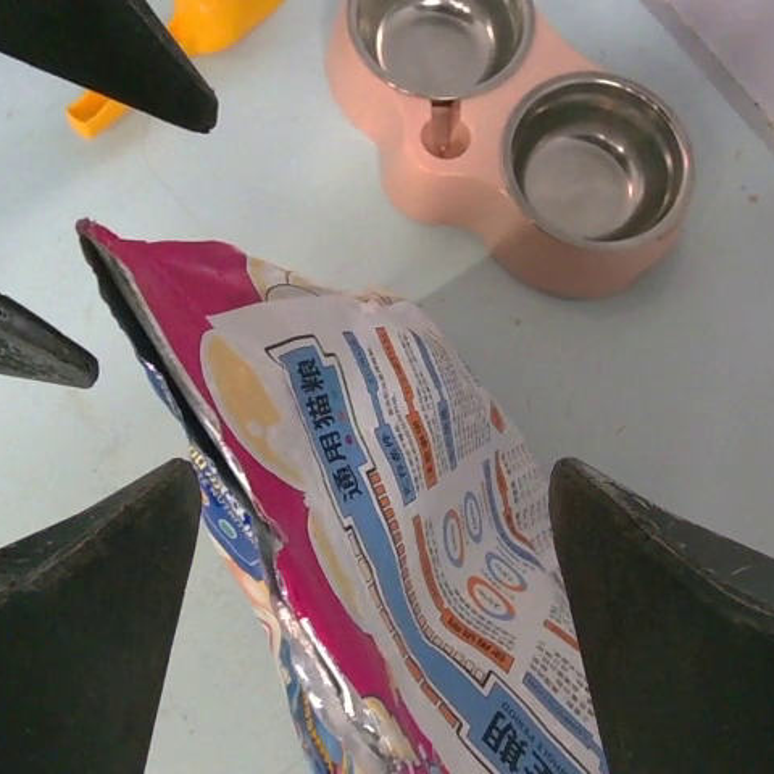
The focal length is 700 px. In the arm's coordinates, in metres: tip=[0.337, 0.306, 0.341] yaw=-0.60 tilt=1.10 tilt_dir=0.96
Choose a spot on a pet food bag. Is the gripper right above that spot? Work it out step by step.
Pet food bag: pixel (374, 482)
Where the gripper would land: (367, 499)
Error right in the picture: about 0.003 m
Error up in the picture: about 0.006 m
Picture right, in the arm's axes = (cos(yaw), sin(yaw)) = (cos(-0.60), sin(-0.60)) = (0.825, -0.565)
Picture up, in the arm's axes = (-sin(yaw), cos(yaw)) = (0.565, 0.825)
Move = error right * picture right + error up * picture up = 0.003 * (0.825, -0.565) + 0.006 * (0.565, 0.825) = (0.006, 0.003) m
Target = tip + move = (0.337, 0.306) + (0.006, 0.003) = (0.343, 0.309) m
Distance to move = sqrt(0.006^2 + 0.003^2) = 0.007 m
Lined up (within 0.02 m)? 0.007 < 0.02, so yes
